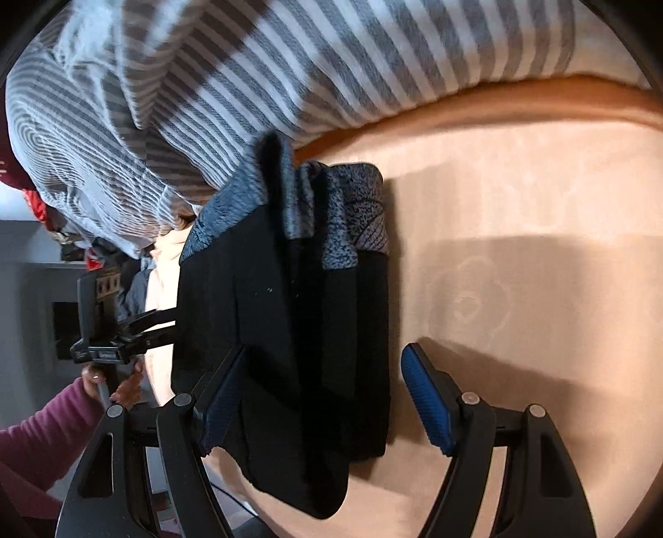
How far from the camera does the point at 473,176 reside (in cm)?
11.4

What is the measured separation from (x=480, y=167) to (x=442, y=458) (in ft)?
0.526

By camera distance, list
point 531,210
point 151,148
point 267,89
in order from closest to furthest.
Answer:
point 531,210 → point 267,89 → point 151,148

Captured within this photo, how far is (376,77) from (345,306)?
0.116 metres

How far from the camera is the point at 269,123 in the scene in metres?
0.145

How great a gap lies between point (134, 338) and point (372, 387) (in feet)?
0.865

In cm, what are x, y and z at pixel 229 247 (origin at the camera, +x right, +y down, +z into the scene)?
(-5.2, -1.9, 12.7)

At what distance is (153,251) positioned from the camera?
56.2cm

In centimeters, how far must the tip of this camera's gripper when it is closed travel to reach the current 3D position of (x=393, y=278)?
5.6

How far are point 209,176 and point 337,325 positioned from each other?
9.18 inches

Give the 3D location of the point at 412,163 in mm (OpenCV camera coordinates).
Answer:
(53, -73, 140)

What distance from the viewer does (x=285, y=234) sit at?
0.105 metres

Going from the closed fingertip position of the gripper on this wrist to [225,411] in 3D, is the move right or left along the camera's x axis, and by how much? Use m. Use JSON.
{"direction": "left", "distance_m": 0.038}

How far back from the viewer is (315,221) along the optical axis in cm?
11.6

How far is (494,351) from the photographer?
3.96 inches

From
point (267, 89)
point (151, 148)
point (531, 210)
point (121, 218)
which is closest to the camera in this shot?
point (531, 210)

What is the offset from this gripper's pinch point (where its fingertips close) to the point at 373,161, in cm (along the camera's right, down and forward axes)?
(3.1, -11.9, 2.9)

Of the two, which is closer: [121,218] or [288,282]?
[288,282]

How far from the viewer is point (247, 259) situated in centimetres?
11.4

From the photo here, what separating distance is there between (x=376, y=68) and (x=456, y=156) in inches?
2.64

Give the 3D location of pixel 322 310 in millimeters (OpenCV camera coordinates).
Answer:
(-2, 13, 116)

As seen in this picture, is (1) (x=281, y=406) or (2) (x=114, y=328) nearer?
(1) (x=281, y=406)

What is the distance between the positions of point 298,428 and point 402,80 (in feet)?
0.572

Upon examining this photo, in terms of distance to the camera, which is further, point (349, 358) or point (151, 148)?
point (151, 148)

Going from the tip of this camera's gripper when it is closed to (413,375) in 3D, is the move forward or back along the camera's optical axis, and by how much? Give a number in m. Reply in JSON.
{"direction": "back", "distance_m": 0.032}

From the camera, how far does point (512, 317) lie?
9.7cm

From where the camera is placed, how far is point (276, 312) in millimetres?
105
